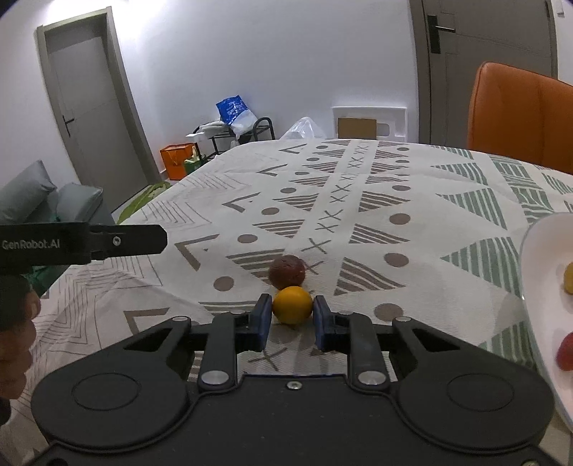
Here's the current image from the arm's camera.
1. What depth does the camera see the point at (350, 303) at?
Depth: 6.6 in.
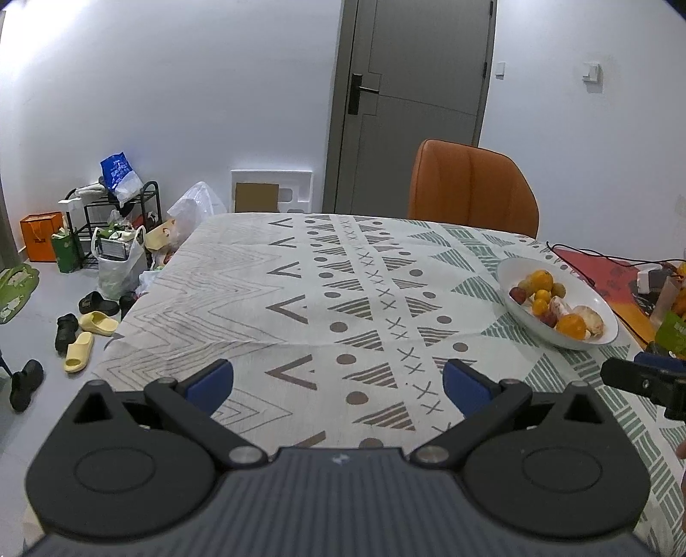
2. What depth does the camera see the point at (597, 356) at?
Depth: 12.3 in.
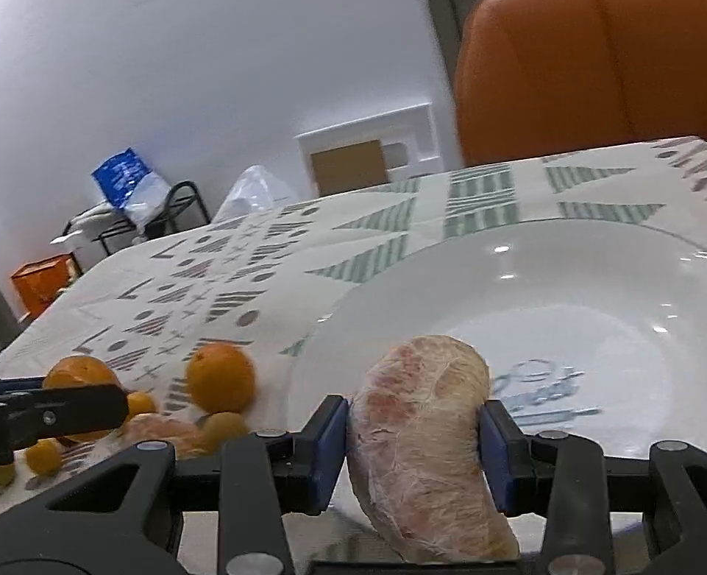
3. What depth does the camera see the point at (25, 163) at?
Depth: 84.4 in.
